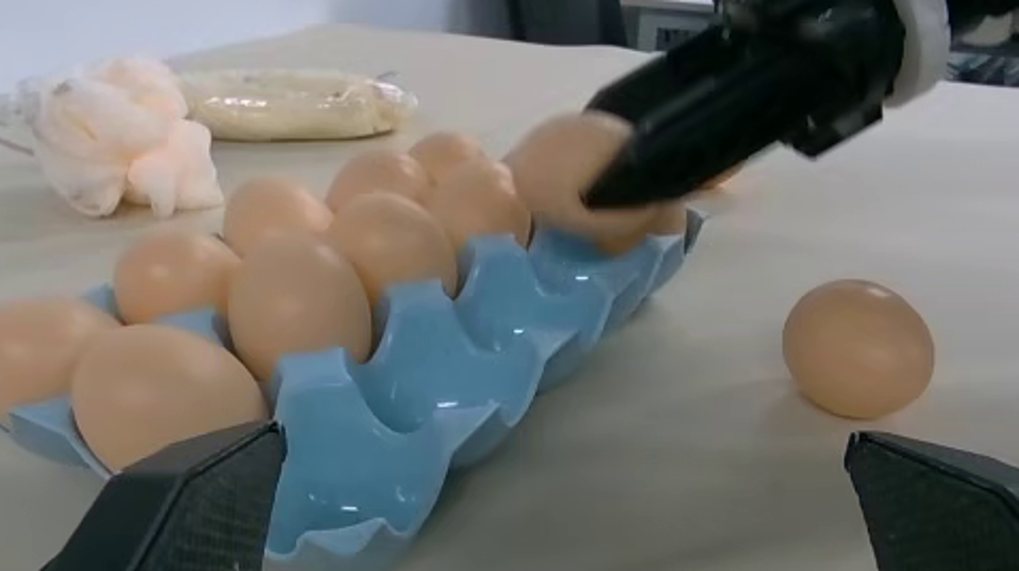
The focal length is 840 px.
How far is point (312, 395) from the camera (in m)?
0.201
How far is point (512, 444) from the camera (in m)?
0.243
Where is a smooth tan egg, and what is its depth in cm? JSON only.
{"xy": [858, 346], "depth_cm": 23.6}
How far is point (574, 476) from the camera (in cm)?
23.0
